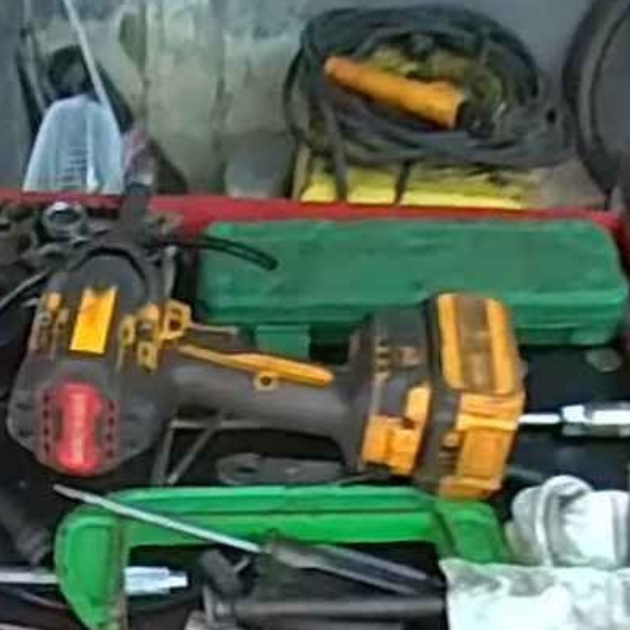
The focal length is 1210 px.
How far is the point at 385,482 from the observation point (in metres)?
0.695

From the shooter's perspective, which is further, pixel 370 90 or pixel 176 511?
pixel 370 90

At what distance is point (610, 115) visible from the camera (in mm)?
2029

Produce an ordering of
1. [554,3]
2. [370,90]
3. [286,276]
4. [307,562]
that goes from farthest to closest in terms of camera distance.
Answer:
1. [554,3]
2. [370,90]
3. [286,276]
4. [307,562]

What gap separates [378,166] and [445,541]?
104.7 centimetres

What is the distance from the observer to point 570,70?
2047 mm

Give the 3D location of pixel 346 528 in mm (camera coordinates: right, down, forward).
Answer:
(17, 117, 653)

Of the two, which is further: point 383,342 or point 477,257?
point 477,257

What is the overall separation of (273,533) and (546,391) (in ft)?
0.899

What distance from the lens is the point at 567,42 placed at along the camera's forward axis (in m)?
2.047

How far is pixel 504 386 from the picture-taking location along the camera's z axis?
2.159ft

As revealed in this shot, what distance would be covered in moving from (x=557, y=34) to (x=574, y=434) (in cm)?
141.2

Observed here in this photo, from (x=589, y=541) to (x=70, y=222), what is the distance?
0.448 metres

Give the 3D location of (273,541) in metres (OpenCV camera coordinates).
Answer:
(-0.022, 0.120, 0.629)

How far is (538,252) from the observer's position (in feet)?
2.660

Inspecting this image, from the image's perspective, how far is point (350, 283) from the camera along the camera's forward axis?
799 mm

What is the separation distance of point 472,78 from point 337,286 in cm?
113.4

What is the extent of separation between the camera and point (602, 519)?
0.623 metres

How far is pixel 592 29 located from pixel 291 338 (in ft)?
4.522

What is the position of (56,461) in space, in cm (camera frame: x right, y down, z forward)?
(-14.1, 8.0, 64.5)

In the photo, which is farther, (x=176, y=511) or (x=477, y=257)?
(x=477, y=257)

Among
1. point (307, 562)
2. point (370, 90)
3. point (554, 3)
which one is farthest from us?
point (554, 3)

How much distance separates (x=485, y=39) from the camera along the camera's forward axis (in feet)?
6.049
